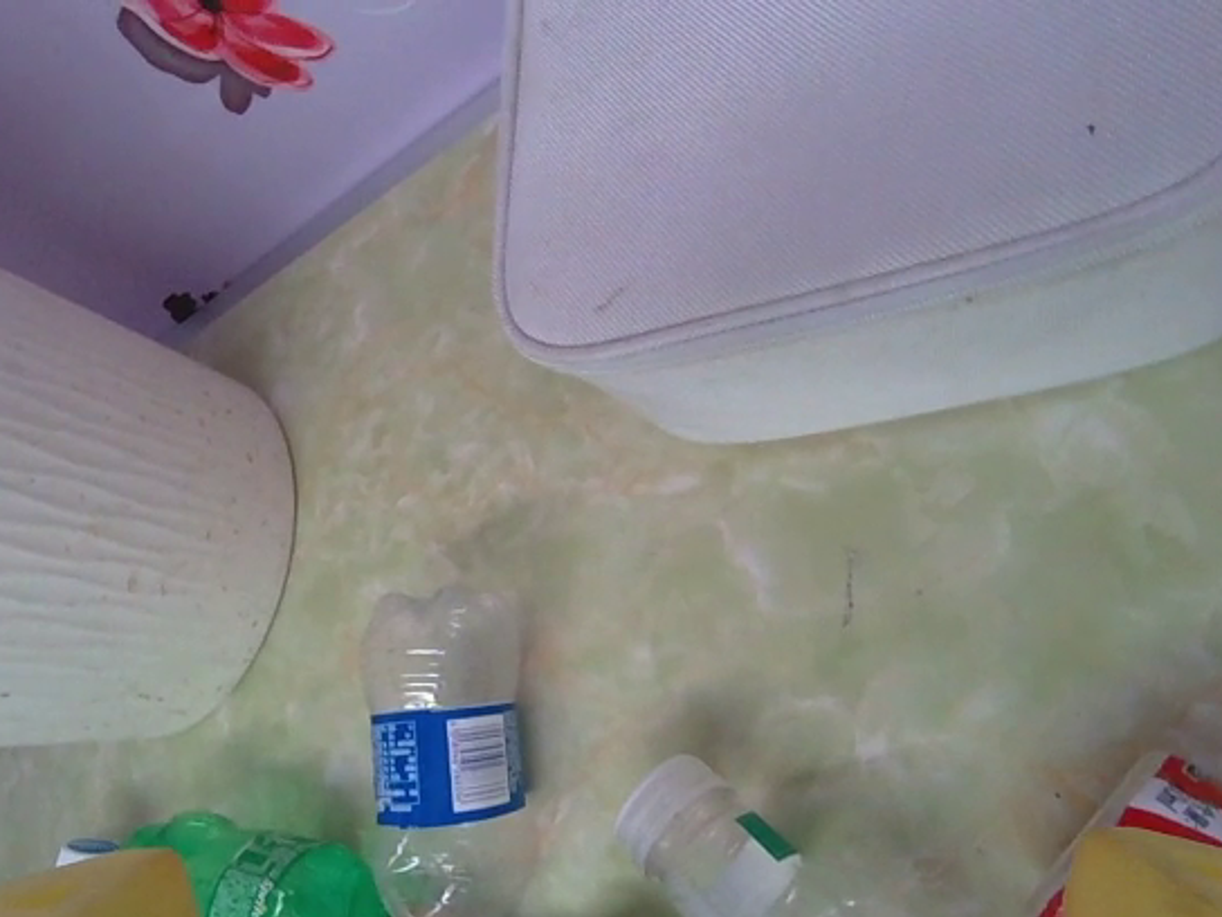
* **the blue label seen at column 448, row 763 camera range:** 12.5 inches.
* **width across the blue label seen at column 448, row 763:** 2.1 inches.
